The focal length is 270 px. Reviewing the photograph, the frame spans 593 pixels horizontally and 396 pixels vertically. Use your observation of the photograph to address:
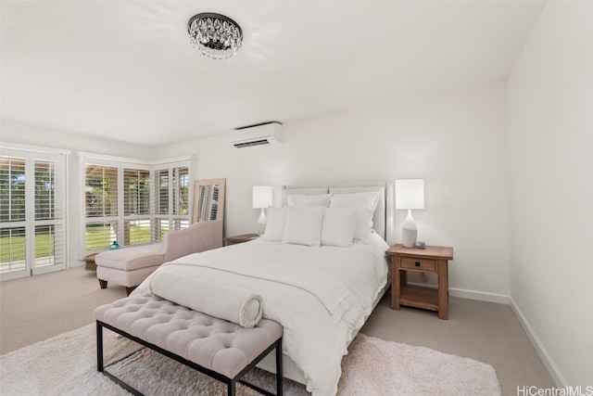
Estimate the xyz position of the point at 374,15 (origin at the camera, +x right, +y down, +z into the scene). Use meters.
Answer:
(0.53, -1.24, 1.81)

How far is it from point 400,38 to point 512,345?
2485 mm

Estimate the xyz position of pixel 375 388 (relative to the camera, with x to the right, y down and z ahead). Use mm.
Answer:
(462, 1109, 1558)

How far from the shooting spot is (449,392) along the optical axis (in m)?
1.52

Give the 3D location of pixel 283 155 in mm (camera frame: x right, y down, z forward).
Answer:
(-212, -671, 4203)

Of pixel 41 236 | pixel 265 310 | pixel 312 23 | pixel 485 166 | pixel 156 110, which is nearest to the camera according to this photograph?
pixel 265 310

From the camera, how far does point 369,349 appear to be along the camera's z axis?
6.44ft

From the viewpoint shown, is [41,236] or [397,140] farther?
[41,236]

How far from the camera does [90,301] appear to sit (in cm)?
304

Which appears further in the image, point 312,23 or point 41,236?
point 41,236

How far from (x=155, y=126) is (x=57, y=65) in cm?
195

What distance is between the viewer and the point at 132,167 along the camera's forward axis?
5.59 metres

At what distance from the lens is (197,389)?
1562 mm

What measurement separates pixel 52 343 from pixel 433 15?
3744 mm

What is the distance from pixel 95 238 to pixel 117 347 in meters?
3.85

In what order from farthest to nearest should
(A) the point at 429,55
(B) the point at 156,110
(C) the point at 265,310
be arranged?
(B) the point at 156,110, (A) the point at 429,55, (C) the point at 265,310

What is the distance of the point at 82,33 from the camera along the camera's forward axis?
1959 mm

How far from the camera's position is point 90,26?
1881 mm

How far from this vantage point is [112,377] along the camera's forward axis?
1670 mm

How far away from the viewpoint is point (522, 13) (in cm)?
180

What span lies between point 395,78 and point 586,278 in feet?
7.16

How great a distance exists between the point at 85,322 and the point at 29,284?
2144 millimetres
